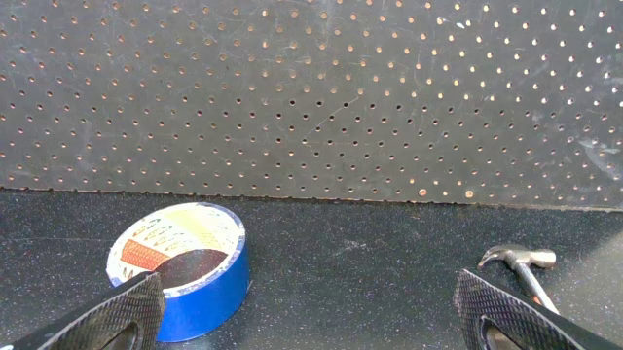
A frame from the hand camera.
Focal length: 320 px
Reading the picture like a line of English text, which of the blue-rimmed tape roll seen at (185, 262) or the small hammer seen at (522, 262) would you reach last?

the small hammer

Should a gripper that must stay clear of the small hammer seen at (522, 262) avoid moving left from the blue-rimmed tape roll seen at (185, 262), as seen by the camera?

no

